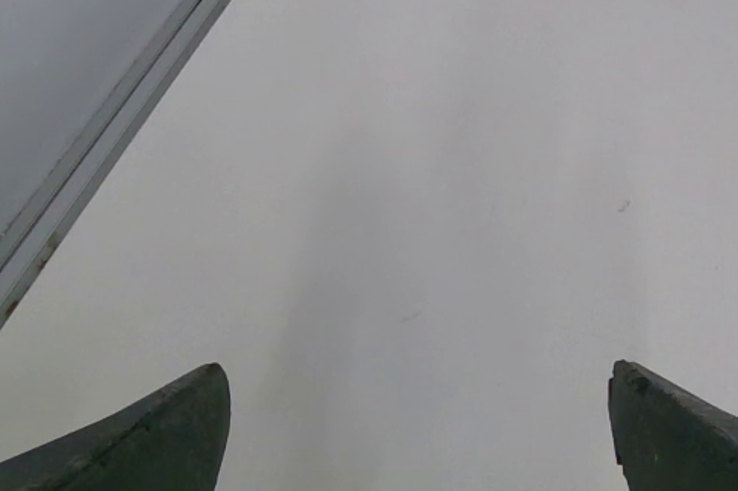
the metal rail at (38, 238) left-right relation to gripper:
left
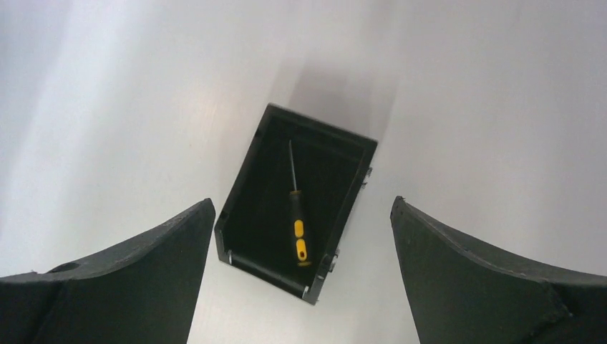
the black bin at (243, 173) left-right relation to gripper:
left
